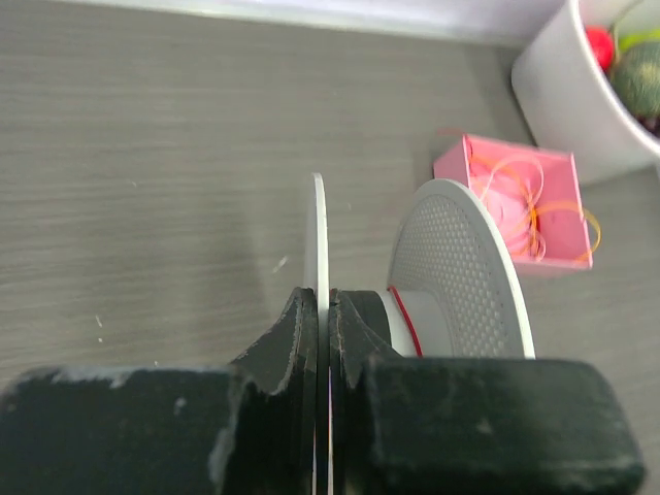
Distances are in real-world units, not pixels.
<question>What distance is there between the spot at pixel <407, 297> and the spot at pixel <301, 177>? Use a full sentence.</question>
<answer>The 3D distance between the spot at pixel <407, 297> and the spot at pixel <301, 177> comes to 30.1cm.</answer>
<question>What distance is there between the spot at pixel <600, 356> and the spot at pixel <178, 184>? Use a full sentence.</question>
<answer>The 3D distance between the spot at pixel <600, 356> and the spot at pixel <178, 184> comes to 59.0cm.</answer>
<question>What distance is there between the spot at pixel <638, 241> and the spot at pixel <408, 271>? Use a full sentence.</question>
<answer>The 3D distance between the spot at pixel <638, 241> and the spot at pixel <408, 271> comes to 59.8cm.</answer>
<question>Is the spot at pixel <301, 177> or is the spot at pixel <638, 241> the farther one from the camera? Use a full sentence.</question>
<answer>From the camera's viewpoint, the farther of the spot at pixel <301, 177> and the spot at pixel <638, 241> is the spot at pixel <638, 241>.</answer>
